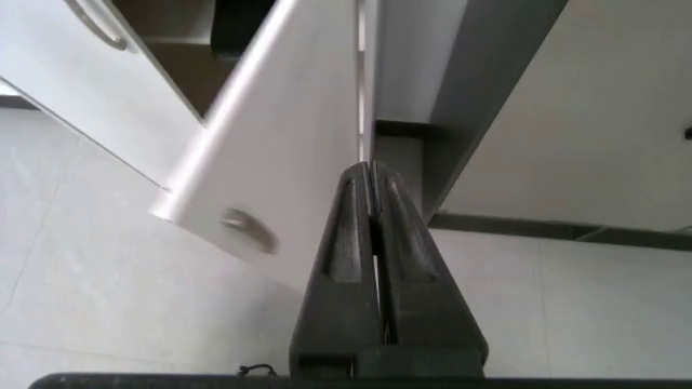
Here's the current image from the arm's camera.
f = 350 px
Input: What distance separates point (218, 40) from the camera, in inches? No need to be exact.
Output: 19 inches
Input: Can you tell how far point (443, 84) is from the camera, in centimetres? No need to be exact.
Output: 91 centimetres
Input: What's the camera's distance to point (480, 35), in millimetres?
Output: 614 millimetres
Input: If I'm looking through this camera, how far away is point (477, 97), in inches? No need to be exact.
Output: 24 inches
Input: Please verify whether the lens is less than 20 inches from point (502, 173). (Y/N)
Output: N
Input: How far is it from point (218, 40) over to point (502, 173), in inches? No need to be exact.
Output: 22 inches
